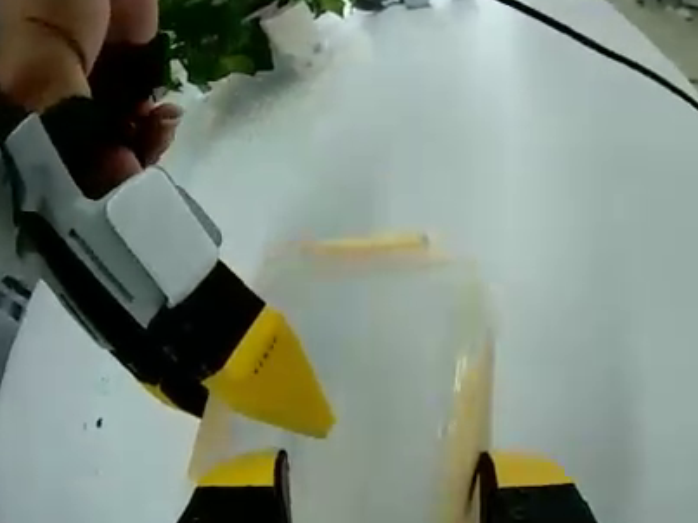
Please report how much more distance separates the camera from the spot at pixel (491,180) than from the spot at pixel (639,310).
Approximately 9.6 centimeters.

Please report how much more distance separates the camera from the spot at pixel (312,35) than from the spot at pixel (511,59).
Approximately 14.2 centimeters.

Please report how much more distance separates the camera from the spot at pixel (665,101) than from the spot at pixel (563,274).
Approximately 3.2 centimeters.

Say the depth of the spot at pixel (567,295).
Approximately 18.2 centimeters.

